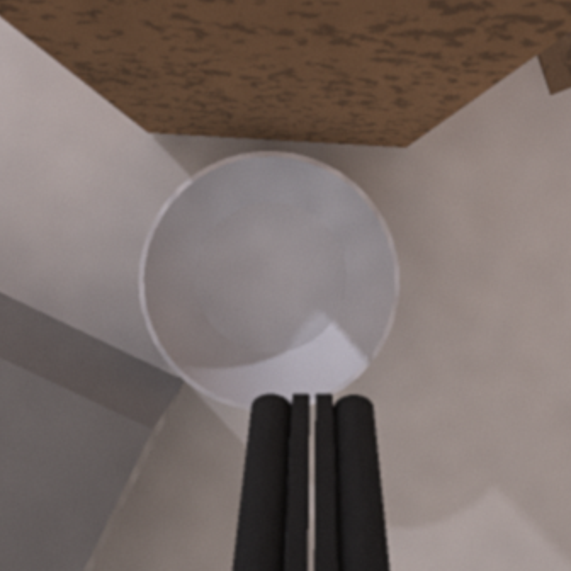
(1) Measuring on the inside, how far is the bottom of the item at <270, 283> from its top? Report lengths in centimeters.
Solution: Around 2.0 centimeters.
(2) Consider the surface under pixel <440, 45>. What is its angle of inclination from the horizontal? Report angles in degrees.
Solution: Around 90°.
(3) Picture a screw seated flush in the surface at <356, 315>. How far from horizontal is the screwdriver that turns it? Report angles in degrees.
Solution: Around 28°.
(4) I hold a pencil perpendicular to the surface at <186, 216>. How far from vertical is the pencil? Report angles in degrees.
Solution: Around 66°.
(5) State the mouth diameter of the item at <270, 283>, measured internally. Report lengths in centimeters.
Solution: Around 5.4 centimeters.
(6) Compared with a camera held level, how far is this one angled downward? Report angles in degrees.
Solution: Around 86°.
